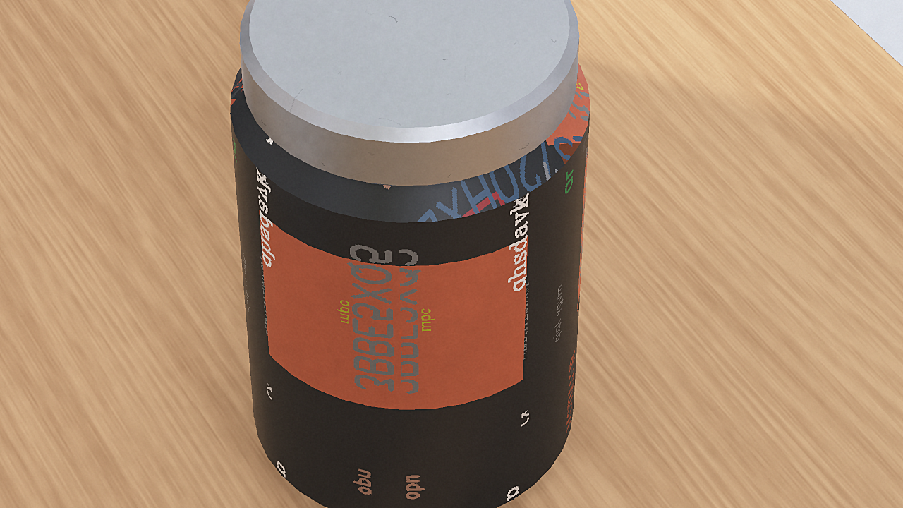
### Distance from camera: which is greater, the point at x=750, y=238 or the jar at x=411, y=243?
the point at x=750, y=238

### From where this photo was taken, how far away is the point at x=301, y=46?
19.0 inches

### Between the point at x=250, y=29 and the point at x=227, y=178, which is further from where the shot was taken?
the point at x=227, y=178

### From where this photo was taken, how far away is the point at x=875, y=121?
25.5 inches

### If you measured straight from the point at x=250, y=29 to the jar at x=411, y=243 with a ruler, what would you get?
2.1 inches

